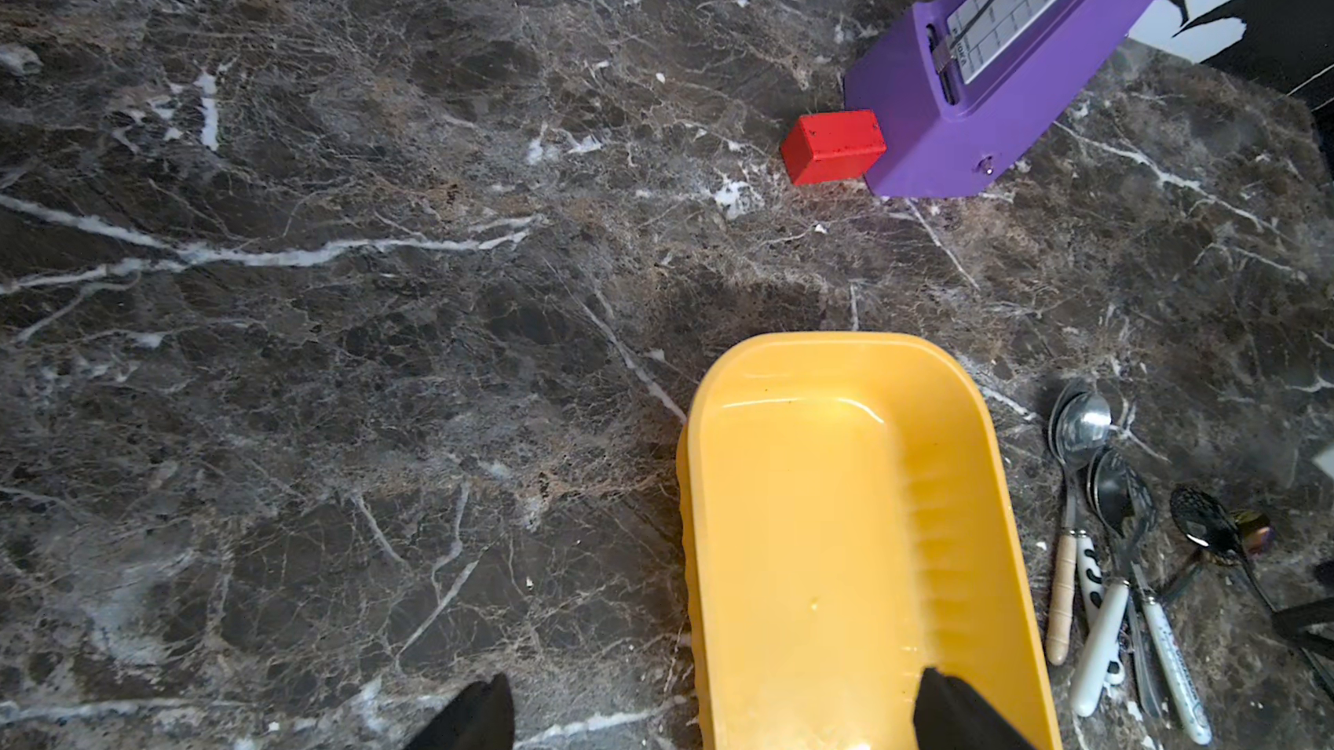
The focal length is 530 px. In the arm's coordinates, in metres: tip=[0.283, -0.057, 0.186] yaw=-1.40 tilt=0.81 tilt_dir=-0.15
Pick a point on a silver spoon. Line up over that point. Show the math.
Silver spoon: at (1083, 412)
Where the gripper would land: (594, 619)
Error right in the image ≈ 0.321 m
Error up in the image ≈ 0.117 m
Image right, in the arm's axes = (cos(yaw), sin(yaw)) = (cos(-1.40), sin(-1.40)) = (0.170, -0.985)
Image up, in the arm's axes = (-sin(yaw), cos(yaw)) = (0.985, 0.170)
Move = error right * image right + error up * image up = 0.321 * (0.170, -0.985) + 0.117 * (0.985, 0.170) = (0.170, -0.296) m
Target = tip + move = (0.283, -0.057) + (0.170, -0.296) = (0.453, -0.353) m
Length of the move = sqrt(0.170^2 + (-0.296)^2) = 0.341 m
Lined up to begin with (within 0.02 m)? 0.341 >= 0.02, so no
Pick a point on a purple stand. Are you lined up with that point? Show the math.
Purple stand: at (952, 144)
Where the gripper would land: (594, 619)
Error right in the image ≈ 0.200 m
Error up in the image ≈ 0.262 m
Image right, in the arm's axes = (cos(yaw), sin(yaw)) = (cos(-1.40), sin(-1.40)) = (0.170, -0.985)
Image up, in the arm's axes = (-sin(yaw), cos(yaw)) = (0.985, 0.170)
Move = error right * image right + error up * image up = 0.200 * (0.170, -0.985) + 0.262 * (0.985, 0.170) = (0.292, -0.152) m
Target = tip + move = (0.283, -0.057) + (0.292, -0.152) = (0.575, -0.209) m
Length of the move = sqrt(0.292^2 + (-0.152)^2) = 0.329 m
Lined up (within 0.02 m)? 0.329 >= 0.02, so no
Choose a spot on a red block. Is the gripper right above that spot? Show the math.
Red block: at (831, 147)
Where the gripper would land: (594, 619)
Error right in the image ≈ 0.126 m
Error up in the image ≈ 0.256 m
Image right, in the arm's axes = (cos(yaw), sin(yaw)) = (cos(-1.40), sin(-1.40)) = (0.170, -0.985)
Image up, in the arm's axes = (-sin(yaw), cos(yaw)) = (0.985, 0.170)
Move = error right * image right + error up * image up = 0.126 * (0.170, -0.985) + 0.256 * (0.985, 0.170) = (0.274, -0.081) m
Target = tip + move = (0.283, -0.057) + (0.274, -0.081) = (0.557, -0.138) m
Length of the move = sqrt(0.274^2 + (-0.081)^2) = 0.286 m
Lined up (within 0.02 m)? 0.286 >= 0.02, so no
